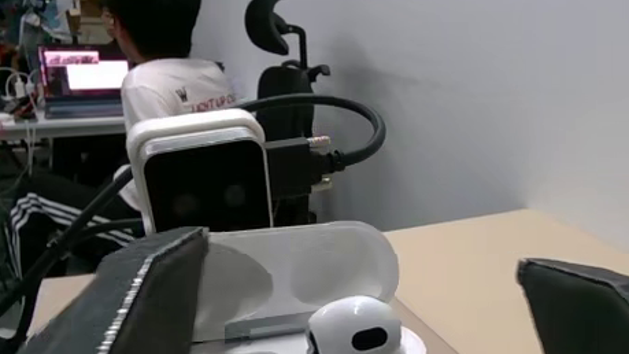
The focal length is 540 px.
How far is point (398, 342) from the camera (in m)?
0.112
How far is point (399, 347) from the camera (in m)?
0.114
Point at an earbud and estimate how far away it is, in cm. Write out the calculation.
Position in the image: (354, 335)
Edge pixels: (307, 333), (400, 333)
Size in pixels = 400 - 307 = 93 px
True size ≈ 2.0 cm
Depth = focal length * true size / size in pixels = 540 * 2.0 / 93 = 11.6 cm
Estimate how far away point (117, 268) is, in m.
0.075
